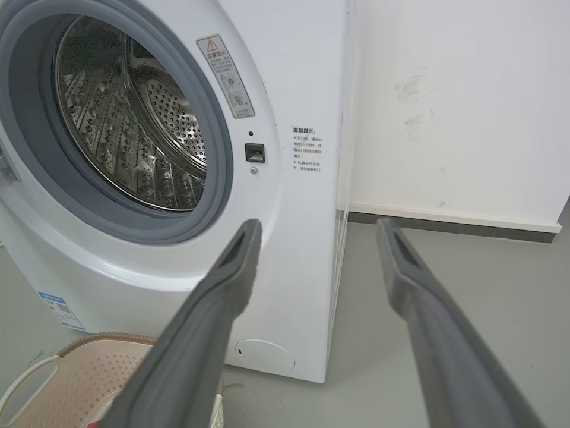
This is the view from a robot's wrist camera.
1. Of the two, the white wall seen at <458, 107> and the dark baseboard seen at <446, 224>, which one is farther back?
The dark baseboard.
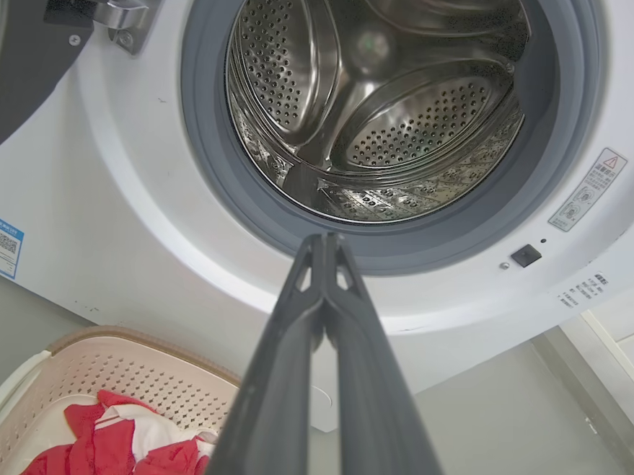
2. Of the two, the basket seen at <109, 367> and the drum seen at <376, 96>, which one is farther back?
The drum.
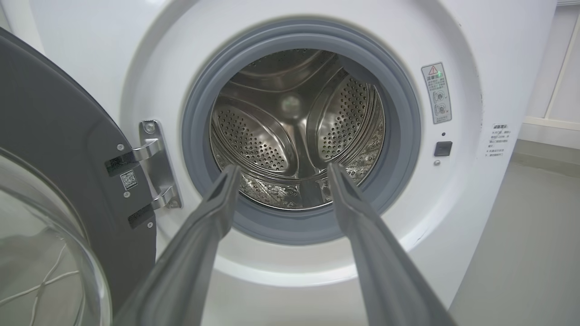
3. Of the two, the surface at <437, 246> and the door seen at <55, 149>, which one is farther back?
The surface at <437, 246>.
